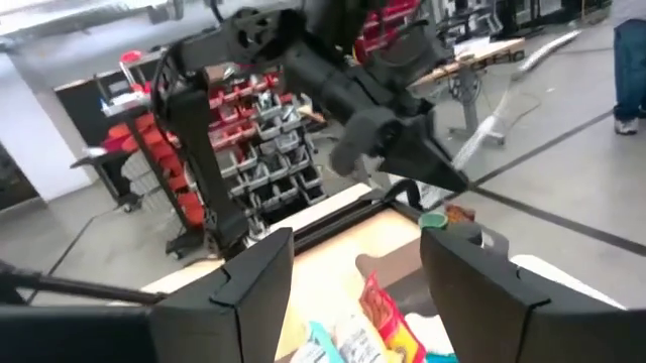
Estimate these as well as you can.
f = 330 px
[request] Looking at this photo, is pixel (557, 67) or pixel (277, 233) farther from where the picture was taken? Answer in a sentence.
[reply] That would be pixel (557, 67).
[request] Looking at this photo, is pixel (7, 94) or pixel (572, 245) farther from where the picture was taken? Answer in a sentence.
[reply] That would be pixel (7, 94).
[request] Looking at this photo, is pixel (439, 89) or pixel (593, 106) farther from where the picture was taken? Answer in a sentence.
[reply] That would be pixel (439, 89).
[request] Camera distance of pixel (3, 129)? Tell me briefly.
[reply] About 429 centimetres from the camera.
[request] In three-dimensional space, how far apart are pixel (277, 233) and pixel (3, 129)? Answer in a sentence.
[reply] I get 601 centimetres.
